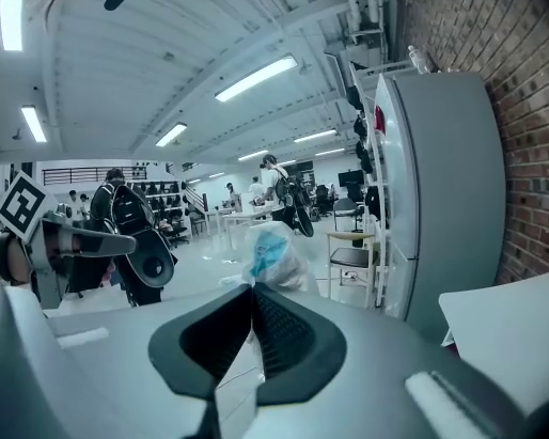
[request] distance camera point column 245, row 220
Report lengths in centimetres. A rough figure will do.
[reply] About 264 centimetres
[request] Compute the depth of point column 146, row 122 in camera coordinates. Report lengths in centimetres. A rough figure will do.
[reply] About 228 centimetres
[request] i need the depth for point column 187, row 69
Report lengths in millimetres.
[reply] About 1449 millimetres
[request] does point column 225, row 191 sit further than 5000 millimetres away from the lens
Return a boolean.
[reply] False
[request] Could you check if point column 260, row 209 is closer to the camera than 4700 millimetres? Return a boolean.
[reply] True
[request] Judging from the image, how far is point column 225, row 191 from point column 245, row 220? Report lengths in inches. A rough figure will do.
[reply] About 67 inches
